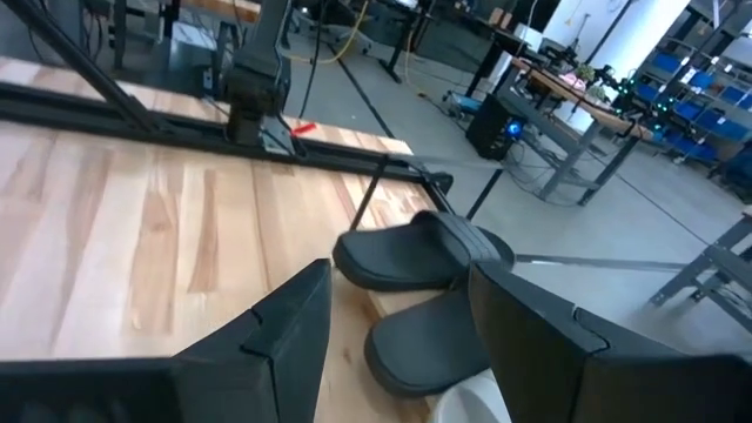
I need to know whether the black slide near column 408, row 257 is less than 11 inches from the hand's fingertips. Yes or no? no
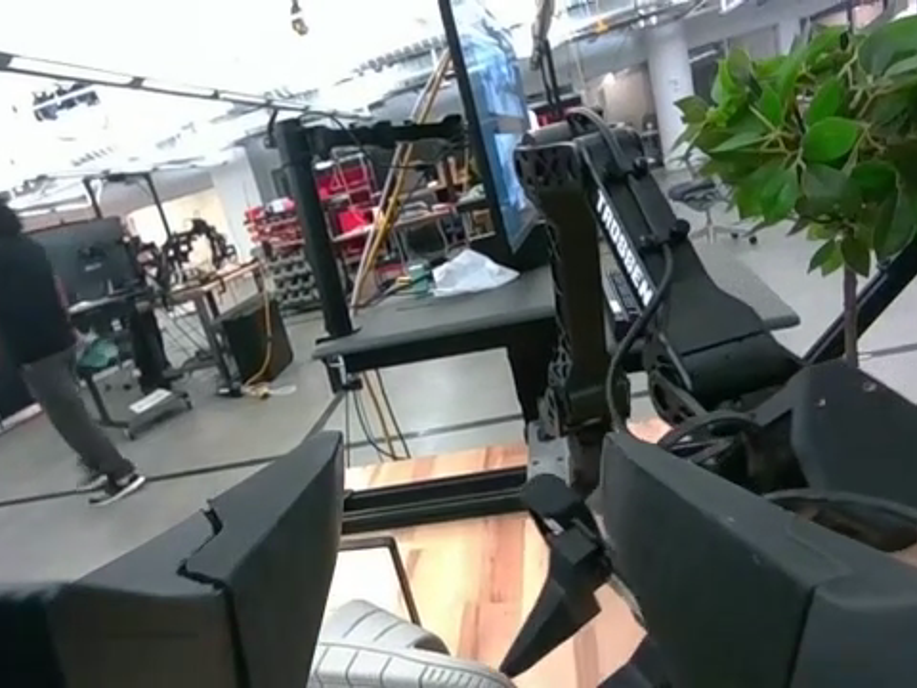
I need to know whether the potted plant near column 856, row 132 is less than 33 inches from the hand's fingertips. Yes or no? yes
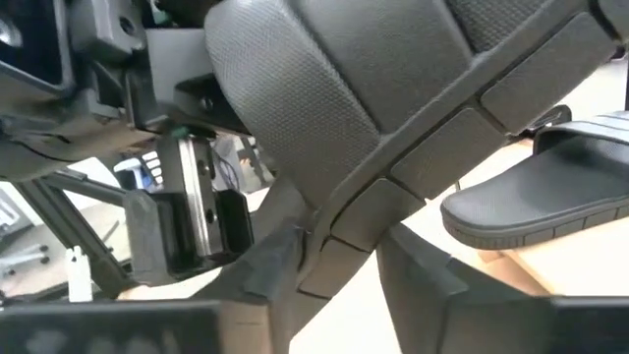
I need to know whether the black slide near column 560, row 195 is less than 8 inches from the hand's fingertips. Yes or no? no
